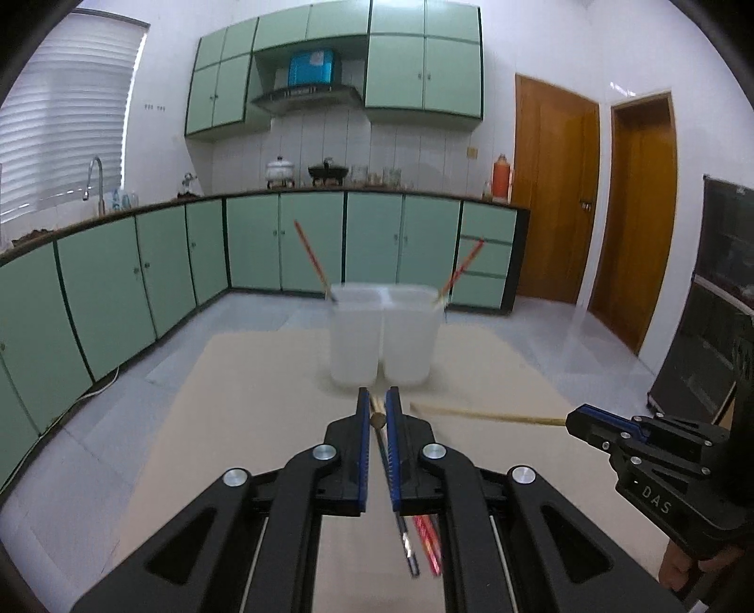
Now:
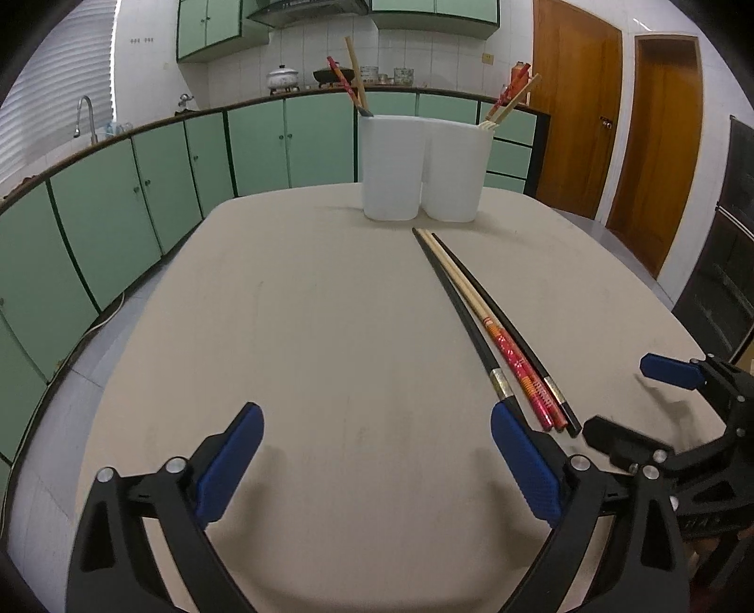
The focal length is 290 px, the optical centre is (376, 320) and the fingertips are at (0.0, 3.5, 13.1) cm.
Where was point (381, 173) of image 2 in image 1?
[344, 352]
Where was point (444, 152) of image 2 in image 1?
[398, 330]
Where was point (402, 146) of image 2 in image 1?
[362, 332]
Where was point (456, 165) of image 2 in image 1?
[409, 342]
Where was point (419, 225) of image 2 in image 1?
[376, 388]
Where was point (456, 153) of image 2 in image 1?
[409, 332]
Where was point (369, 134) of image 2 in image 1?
[334, 320]
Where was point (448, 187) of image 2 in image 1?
[402, 359]
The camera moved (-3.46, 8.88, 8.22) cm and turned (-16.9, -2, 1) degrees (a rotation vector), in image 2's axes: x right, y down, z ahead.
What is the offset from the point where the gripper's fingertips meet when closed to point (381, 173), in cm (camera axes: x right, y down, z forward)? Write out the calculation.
Same point in image 1: (344, 352)
Lens distortion: too large to triangulate
Depth by eye ≈ 28.3 cm
Right of the camera ≈ 0.5 cm
Down from the camera ≈ -15.8 cm
Offset = (right, down, depth) - fingertips = (0.5, -15.8, 28.3) - (0.0, 3.5, 13.1) = (0.5, -19.3, 15.2) cm
Between the fingers? no
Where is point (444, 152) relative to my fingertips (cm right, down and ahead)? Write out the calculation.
Same point in image 1: (398, 330)
Lens distortion: too large to triangulate
Depth by eye ≈ 26.8 cm
Right of the camera ≈ 7.2 cm
Down from the camera ≈ -18.1 cm
Offset = (right, down, depth) - fingertips = (7.2, -18.1, 26.8) - (0.0, 3.5, 13.1) = (7.2, -21.6, 13.7) cm
Between the fingers? no
